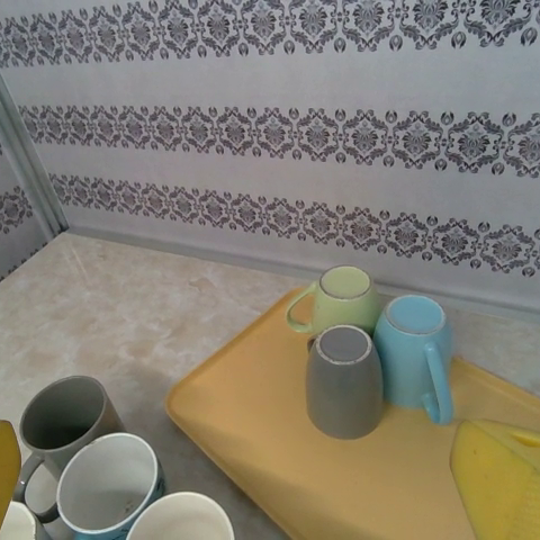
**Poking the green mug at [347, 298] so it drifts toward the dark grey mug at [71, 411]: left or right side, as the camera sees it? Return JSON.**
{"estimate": "right"}

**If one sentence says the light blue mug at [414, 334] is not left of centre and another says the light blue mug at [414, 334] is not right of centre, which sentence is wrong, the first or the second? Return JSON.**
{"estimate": "the second"}

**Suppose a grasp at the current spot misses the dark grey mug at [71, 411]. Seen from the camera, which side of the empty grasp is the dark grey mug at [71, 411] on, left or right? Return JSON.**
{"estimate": "left"}

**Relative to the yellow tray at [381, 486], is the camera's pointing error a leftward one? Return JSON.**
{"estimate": "yes"}

